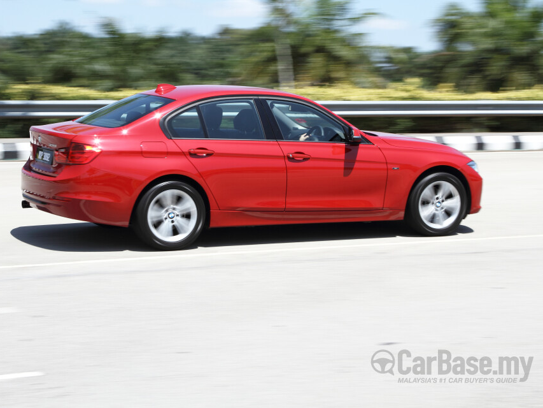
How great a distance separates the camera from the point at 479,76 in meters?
23.4

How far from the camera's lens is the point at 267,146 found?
7.07 m

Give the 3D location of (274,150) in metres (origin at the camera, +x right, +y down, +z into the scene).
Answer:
(0.03, -0.49, 7.08)

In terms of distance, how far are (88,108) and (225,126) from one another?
25.5 feet

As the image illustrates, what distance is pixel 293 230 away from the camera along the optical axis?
319 inches

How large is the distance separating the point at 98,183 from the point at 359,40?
1649 centimetres

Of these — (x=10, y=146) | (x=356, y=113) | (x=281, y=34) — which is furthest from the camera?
(x=281, y=34)

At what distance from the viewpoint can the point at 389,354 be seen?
4.48 meters

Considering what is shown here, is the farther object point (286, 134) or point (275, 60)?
point (275, 60)

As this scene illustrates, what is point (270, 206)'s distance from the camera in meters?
7.11

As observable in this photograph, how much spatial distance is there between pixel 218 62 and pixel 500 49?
8477 mm

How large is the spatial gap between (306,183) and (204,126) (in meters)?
1.09

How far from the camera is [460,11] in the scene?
23.5 metres

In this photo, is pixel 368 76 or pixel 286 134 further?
pixel 368 76

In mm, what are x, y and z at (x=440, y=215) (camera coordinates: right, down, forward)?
(1728, 120, 7894)

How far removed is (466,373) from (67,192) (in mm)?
3733

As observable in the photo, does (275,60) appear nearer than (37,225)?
No

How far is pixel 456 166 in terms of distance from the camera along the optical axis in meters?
7.84

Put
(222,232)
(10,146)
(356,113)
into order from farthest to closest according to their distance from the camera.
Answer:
(356,113), (10,146), (222,232)

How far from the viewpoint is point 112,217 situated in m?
6.57

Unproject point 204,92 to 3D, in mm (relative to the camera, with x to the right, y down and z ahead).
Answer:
(-614, -1026, 7106)

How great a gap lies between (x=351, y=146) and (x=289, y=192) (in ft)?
2.58

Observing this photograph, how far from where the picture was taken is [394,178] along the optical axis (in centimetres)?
757
